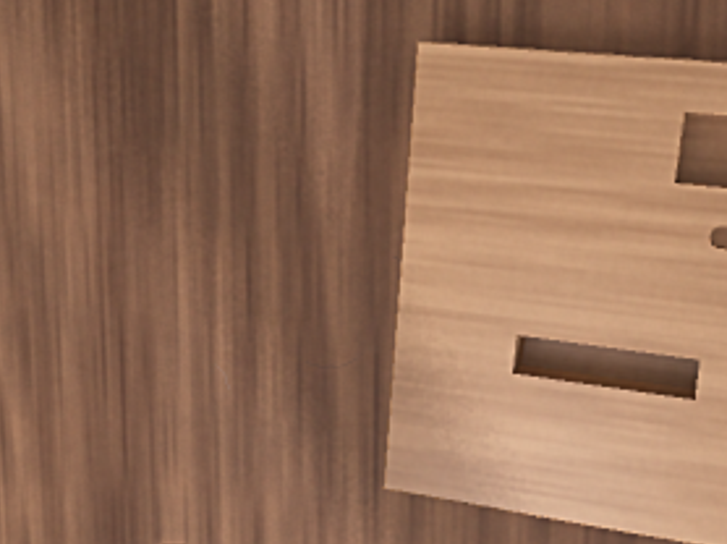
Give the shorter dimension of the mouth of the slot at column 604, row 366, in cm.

approx. 1 centimeter

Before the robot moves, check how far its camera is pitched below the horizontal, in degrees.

approx. 68 degrees

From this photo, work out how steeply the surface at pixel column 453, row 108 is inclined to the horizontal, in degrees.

approx. 0 degrees

